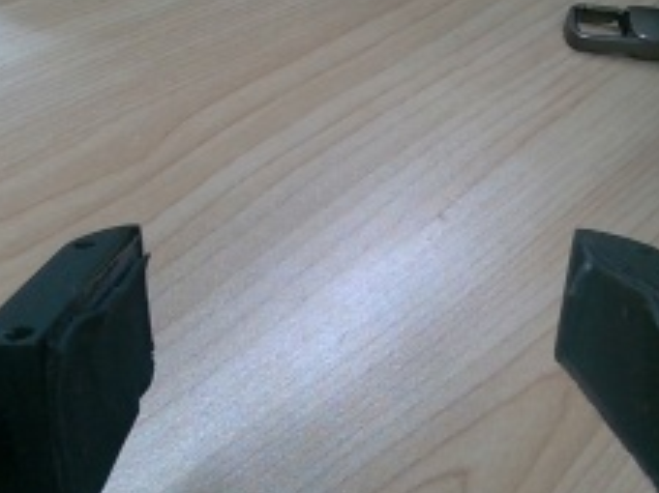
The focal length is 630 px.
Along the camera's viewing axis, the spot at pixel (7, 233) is 164 mm out.
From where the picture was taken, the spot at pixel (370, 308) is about 162 mm away.
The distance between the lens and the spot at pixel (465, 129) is 204 mm.
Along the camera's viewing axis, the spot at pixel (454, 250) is 175 mm out.
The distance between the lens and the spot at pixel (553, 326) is 164 mm.
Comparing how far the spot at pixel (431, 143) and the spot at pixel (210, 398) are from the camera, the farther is the spot at pixel (431, 143).
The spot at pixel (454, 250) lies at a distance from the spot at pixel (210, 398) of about 77 mm.
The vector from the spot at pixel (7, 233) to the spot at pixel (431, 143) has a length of 125 mm.
